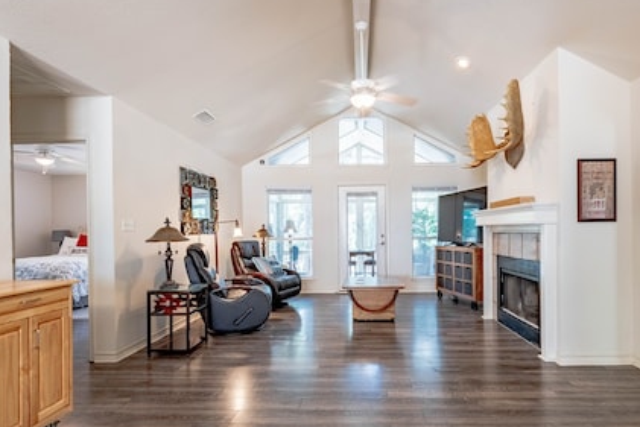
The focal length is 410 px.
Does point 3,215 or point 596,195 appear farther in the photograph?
point 596,195

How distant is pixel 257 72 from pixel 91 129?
1719 mm

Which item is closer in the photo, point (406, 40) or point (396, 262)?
point (406, 40)

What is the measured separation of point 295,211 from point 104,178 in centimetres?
424

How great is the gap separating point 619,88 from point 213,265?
5.59 m

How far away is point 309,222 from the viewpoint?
777 centimetres

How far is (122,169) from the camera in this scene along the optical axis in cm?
404

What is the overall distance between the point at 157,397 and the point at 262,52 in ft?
10.5

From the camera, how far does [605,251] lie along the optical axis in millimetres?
3313

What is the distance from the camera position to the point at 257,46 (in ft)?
13.4

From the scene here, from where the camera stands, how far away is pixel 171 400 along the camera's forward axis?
2.86m

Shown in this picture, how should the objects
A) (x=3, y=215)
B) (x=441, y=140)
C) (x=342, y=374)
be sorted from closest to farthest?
(x=3, y=215) < (x=342, y=374) < (x=441, y=140)

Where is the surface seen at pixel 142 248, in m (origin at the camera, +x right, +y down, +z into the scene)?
(-1.80, 0.37, 4.37)

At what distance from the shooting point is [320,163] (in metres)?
7.73

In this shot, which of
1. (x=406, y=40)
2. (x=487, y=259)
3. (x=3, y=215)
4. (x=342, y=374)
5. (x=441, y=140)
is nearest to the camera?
(x=3, y=215)

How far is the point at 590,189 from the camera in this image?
10.9 feet

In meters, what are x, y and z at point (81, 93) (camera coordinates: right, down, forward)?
(-2.07, -1.04, 3.85)

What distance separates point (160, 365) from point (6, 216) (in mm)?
1699

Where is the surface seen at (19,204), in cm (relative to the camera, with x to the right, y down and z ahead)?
(-579, -15, 851)

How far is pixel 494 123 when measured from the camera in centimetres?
496

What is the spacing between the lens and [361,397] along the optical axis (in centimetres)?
277

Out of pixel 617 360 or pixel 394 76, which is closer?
pixel 617 360

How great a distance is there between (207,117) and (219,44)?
1498 mm
